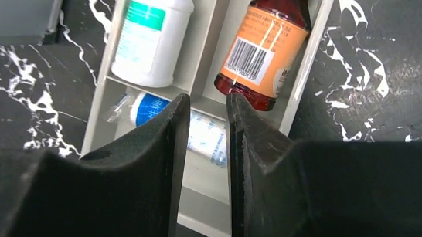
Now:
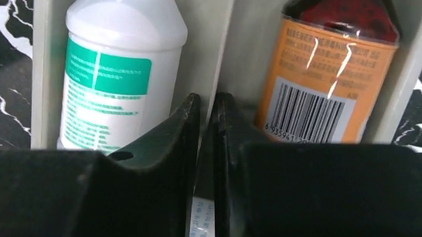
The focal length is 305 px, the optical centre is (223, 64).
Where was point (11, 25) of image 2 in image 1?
[96, 5]
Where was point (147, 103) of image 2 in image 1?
[161, 36]
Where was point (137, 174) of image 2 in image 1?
on the gripper
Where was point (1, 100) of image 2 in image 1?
[81, 51]
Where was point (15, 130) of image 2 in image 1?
[83, 71]
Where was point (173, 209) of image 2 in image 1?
on the gripper
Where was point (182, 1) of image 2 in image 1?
out of view
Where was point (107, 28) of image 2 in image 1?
out of view
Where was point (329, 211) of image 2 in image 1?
on the gripper
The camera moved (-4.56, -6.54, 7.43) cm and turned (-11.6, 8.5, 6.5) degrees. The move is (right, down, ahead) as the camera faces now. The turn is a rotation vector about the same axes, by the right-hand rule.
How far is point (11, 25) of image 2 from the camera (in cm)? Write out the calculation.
Same point in image 1: (96, 5)
Lens distortion: small
Without the rotation = (96, 5) rotated by (11.6, -8.5, -6.5) degrees = (18, -50)
Disparity in y = -50 - 25 = -75 px
Pixels from centre = -50 - 64 = -114 px
Depth = (focal length · move down - pixels from centre · move ahead) / disparity = (305 · (-6.54) - (-114) · 7.43) / (-75) = (-1994.7 - (-847.02)) / (-75) = -1147.68 / (-75) = 15.3 cm
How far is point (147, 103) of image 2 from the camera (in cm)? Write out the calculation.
Same point in image 1: (161, 36)
Lens distortion: small
Without the rotation = (161, 36) rotated by (11.6, -8.5, -6.5) degrees = (102, -20)
Disparity in y = -20 - 103 = -123 px
Pixels from centre = -20 - 64 = -84 px
Depth = (focal length · move down - pixels from centre · move ahead) / disparity = (305 · (-6.54) - (-84) · 7.43) / (-123) = (-1994.7 - (-624.12)) / (-123) = -1370.58 / (-123) = 11.1 cm
